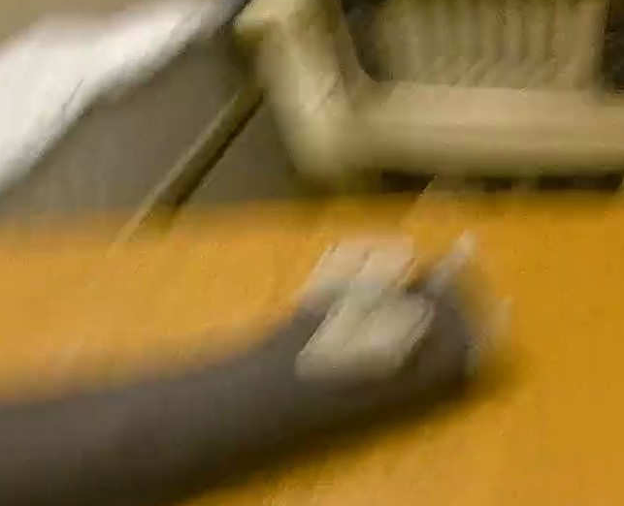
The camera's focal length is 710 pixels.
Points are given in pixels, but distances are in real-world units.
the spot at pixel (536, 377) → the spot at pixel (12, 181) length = 541 mm
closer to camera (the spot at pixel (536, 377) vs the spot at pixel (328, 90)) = The spot at pixel (536, 377)
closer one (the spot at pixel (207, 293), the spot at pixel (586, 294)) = The spot at pixel (586, 294)
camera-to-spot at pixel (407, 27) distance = 632 mm
